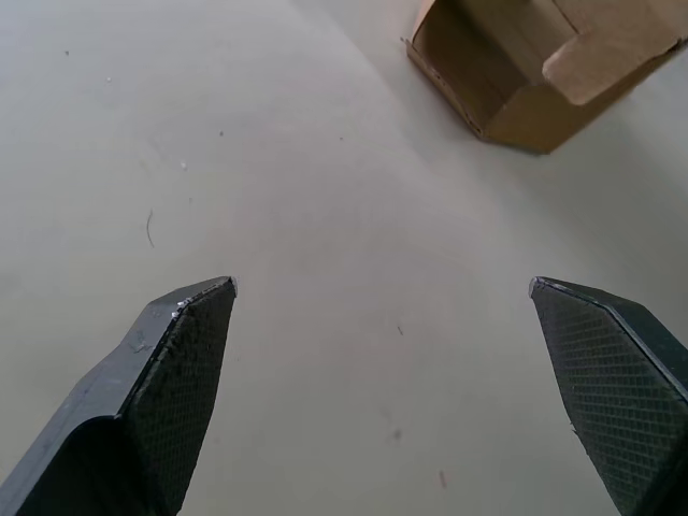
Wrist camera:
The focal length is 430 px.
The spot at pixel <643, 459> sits 0.064 meters from the camera.
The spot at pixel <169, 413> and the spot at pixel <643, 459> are 0.074 meters apart.
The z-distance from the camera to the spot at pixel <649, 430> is 0.063 meters.
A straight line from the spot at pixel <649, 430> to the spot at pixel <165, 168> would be 0.142 meters long.
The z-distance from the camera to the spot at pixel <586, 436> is 0.082 meters.
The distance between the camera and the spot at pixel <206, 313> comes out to 0.083 meters.
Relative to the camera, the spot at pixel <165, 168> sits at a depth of 0.140 meters.
